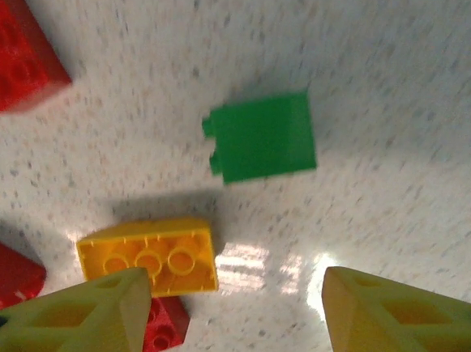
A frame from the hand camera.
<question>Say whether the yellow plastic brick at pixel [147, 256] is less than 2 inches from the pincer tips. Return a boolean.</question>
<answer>false</answer>
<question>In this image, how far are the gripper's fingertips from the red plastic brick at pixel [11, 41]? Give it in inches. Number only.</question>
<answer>5.4</answer>
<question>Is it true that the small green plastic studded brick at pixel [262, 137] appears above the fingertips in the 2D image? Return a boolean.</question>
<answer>true</answer>
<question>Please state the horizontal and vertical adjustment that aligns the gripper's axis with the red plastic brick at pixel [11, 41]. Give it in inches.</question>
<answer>left by 3.8; up by 2.4</answer>
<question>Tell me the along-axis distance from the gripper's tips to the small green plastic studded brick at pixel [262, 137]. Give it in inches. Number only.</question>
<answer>1.9</answer>
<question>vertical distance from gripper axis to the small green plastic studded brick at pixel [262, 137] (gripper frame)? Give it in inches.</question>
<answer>up by 1.1</answer>
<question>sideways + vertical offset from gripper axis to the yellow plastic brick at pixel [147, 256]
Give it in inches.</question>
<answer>left by 1.7; down by 1.4</answer>
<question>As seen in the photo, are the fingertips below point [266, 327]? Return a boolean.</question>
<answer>false</answer>
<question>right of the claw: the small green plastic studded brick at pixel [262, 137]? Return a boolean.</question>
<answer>true</answer>
